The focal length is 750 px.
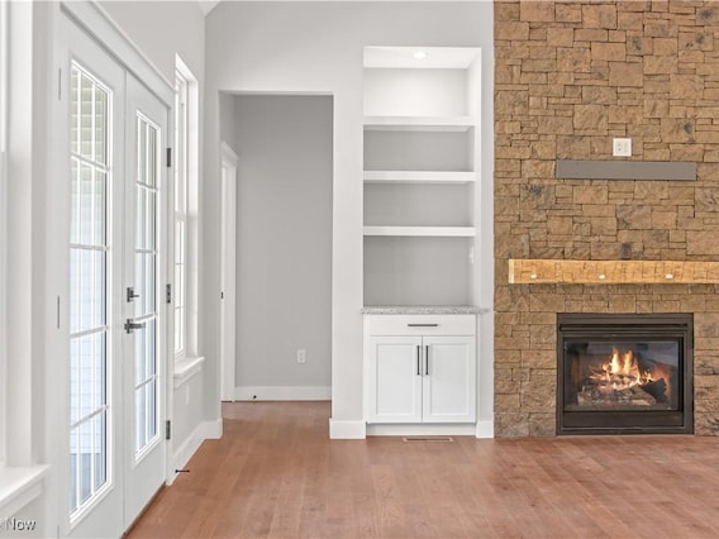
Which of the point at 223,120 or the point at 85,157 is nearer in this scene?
the point at 85,157

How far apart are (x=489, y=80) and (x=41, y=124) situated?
3.62 metres

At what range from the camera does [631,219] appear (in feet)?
17.4

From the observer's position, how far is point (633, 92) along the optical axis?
5321 millimetres

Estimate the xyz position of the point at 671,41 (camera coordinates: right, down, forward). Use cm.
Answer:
(224, -164, 533)

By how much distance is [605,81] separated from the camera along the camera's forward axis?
5309mm

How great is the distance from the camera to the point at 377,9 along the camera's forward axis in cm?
532

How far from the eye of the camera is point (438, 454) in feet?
15.6

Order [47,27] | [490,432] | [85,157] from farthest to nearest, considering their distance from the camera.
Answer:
1. [490,432]
2. [85,157]
3. [47,27]

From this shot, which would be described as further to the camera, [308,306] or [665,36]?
[308,306]

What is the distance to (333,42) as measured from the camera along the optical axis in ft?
17.5

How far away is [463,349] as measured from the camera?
5.25m

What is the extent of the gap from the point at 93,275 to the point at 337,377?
259 centimetres

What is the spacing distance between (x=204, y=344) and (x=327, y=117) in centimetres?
255

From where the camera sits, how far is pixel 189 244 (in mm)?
5055

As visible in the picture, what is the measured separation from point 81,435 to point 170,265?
1.49 metres

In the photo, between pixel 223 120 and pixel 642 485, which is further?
pixel 223 120

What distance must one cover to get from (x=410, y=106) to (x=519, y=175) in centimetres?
107

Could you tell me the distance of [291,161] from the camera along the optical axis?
6751mm

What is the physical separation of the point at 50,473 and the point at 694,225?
4605 millimetres

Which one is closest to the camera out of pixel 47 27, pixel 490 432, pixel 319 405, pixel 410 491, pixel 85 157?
pixel 47 27

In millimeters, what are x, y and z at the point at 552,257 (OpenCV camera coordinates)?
(1374, -86, 5294)

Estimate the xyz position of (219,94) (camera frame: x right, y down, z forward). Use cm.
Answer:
(-100, -126, 536)
